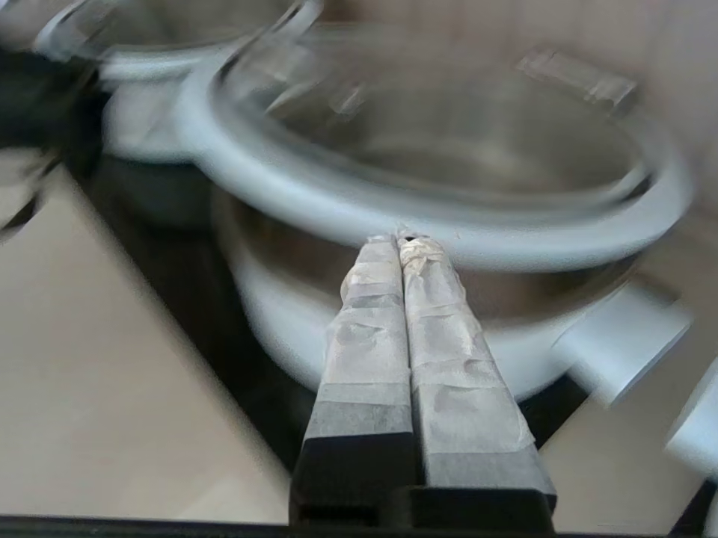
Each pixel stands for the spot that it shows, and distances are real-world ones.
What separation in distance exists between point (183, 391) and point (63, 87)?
0.735 feet

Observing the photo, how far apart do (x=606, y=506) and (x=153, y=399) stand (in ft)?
1.060

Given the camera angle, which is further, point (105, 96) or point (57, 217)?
point (57, 217)

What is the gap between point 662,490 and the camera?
299 mm

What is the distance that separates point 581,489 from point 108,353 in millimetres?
372

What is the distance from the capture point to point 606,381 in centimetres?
27.3

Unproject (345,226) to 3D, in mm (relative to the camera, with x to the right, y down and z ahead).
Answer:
(-6, -20, 227)

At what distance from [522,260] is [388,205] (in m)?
0.067

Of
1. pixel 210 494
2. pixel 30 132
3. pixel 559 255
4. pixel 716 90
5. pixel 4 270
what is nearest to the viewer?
pixel 559 255

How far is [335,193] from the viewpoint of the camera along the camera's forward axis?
0.762ft

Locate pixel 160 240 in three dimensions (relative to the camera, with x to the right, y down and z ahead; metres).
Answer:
(-0.205, -0.030, 0.497)

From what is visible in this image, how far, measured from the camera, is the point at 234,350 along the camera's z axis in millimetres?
394

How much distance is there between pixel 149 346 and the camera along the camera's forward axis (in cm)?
40.3

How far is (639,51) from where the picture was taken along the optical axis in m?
0.420

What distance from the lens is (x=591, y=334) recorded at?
0.287m

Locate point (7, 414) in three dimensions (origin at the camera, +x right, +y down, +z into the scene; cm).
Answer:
(-27.1, 11.2, 36.7)

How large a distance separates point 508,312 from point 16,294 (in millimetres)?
452

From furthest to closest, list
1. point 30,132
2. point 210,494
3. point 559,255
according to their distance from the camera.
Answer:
point 210,494 → point 30,132 → point 559,255

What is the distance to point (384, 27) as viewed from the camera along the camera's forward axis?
65.9 centimetres

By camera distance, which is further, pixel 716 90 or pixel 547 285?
pixel 716 90

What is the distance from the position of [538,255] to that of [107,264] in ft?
1.375

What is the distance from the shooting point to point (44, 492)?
32.3cm

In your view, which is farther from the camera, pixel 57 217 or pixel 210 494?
pixel 57 217
